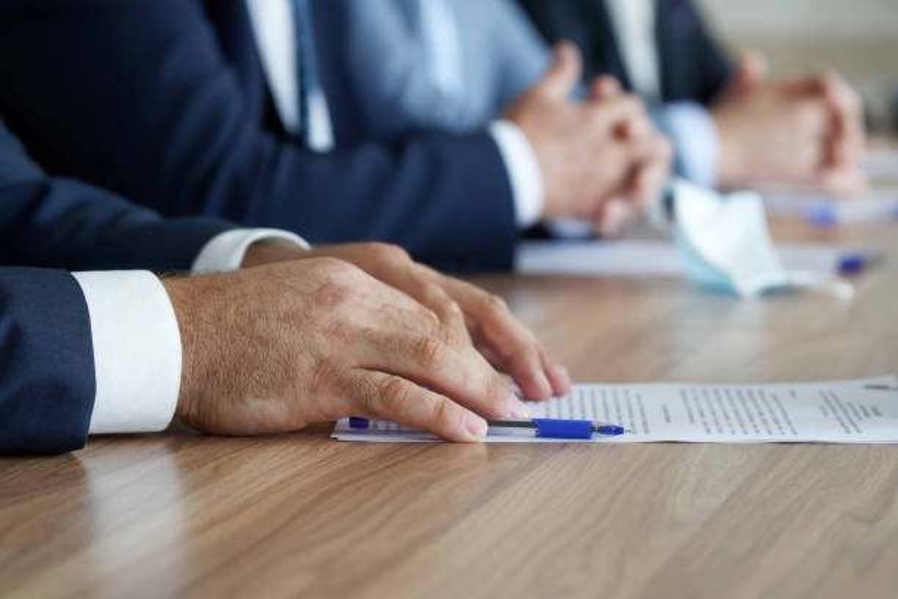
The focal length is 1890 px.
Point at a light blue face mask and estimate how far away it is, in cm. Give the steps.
Position in the image: (734, 244)
Edges: (666, 201), (850, 297)
Apparent span = sqrt((850 - 666)**2 + (297 - 201)**2) = 208 px
Physical span ~ 15.4 cm
Distance from the camera = focal length * physical span / apparent span = 1890 * 15.4 / 208 = 139.9 cm
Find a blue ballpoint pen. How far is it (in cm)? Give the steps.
Position in the image: (537, 427)
Edges: (349, 422), (625, 430)
Apparent span = sqrt((625 - 349)**2 + (430 - 422)**2) = 276 px
Physical span ~ 13.1 cm
Distance from the camera = focal length * physical span / apparent span = 1890 * 13.1 / 276 = 89.7 cm
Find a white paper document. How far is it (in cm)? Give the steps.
Position in the image: (650, 257)
Edges: (515, 260), (850, 251)
Apparent span = sqrt((850 - 515)**2 + (260 - 251)**2) = 335 px
Physical span ~ 27.1 cm
Distance from the camera = focal length * physical span / apparent span = 1890 * 27.1 / 335 = 152.9 cm
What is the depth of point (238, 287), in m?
0.91
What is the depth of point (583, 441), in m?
0.89
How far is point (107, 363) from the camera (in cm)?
87.1
